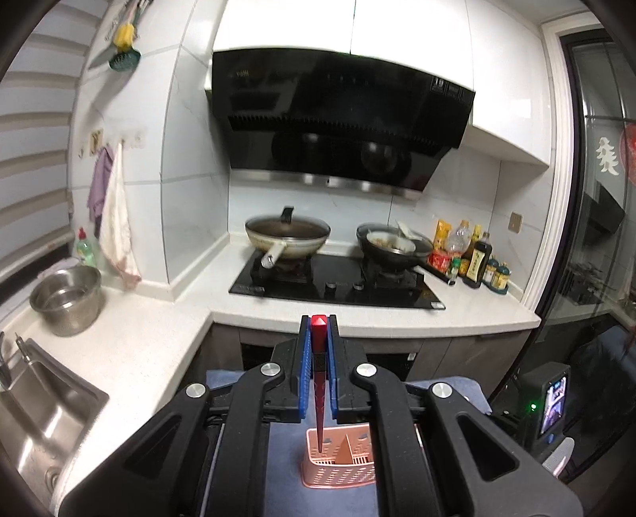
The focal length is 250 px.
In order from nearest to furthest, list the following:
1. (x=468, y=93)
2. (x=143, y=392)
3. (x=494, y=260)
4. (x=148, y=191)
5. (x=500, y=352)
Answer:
(x=143, y=392)
(x=148, y=191)
(x=468, y=93)
(x=500, y=352)
(x=494, y=260)

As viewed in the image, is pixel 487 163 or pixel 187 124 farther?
pixel 487 163

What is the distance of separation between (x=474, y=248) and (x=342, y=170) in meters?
0.710

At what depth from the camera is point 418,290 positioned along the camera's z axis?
0.903m

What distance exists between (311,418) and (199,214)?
29.87 inches

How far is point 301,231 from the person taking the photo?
0.864 meters

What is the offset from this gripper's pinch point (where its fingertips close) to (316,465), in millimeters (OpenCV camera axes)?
(-2, 231, 100)

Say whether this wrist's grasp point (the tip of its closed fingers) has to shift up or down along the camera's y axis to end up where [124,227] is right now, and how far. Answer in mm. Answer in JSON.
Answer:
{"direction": "up", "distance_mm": 122}

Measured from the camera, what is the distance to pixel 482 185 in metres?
1.109

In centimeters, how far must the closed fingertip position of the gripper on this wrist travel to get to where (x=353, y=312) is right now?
63.6

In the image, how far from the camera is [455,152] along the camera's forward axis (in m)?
1.046

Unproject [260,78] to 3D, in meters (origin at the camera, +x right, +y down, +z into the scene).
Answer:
(-0.185, -0.573, 0.611)

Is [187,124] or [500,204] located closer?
[187,124]

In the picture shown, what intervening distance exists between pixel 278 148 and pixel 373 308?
71.6 cm

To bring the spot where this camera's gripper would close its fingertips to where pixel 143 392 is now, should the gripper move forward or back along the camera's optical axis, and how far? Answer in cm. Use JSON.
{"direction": "forward", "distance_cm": 20.8}

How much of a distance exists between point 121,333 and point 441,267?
1272 millimetres

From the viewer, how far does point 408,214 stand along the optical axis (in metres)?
1.169

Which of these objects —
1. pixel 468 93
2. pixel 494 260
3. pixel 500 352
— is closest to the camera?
pixel 468 93

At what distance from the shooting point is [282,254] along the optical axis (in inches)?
32.48

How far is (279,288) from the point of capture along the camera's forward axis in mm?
819

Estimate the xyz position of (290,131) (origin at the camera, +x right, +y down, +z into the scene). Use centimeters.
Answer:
(-11.1, -49.8, 86.8)

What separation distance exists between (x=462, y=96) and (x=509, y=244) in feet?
2.722

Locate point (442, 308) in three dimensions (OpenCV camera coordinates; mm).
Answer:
(450, 182, 793)

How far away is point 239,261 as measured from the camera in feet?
3.259

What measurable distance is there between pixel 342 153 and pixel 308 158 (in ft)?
0.480

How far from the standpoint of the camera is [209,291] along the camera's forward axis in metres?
0.744
